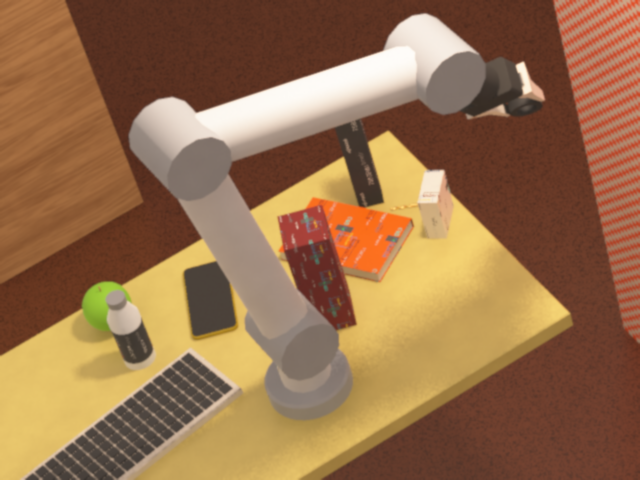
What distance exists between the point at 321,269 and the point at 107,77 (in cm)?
192.6

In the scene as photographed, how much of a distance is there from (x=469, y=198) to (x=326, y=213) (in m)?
1.11

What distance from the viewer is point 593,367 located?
4855 millimetres

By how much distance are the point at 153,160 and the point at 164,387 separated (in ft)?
1.92

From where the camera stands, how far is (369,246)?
4086 millimetres

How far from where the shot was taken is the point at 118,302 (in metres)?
3.95

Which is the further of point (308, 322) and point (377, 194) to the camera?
point (377, 194)

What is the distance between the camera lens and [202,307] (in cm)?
409.4

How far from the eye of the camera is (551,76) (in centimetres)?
542.1

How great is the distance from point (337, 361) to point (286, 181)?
59.10 inches

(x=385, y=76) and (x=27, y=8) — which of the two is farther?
(x=27, y=8)

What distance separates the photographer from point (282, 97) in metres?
3.54

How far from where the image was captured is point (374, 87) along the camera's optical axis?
3561mm

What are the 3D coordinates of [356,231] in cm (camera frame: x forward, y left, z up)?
(411.5, -5.7, 1.3)

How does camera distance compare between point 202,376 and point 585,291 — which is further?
point 585,291

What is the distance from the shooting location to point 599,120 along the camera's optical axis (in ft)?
14.55

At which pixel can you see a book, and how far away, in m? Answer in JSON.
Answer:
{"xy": [364, 237], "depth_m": 4.102}

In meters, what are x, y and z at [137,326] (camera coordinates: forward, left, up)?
(3.988, 0.277, -0.131)
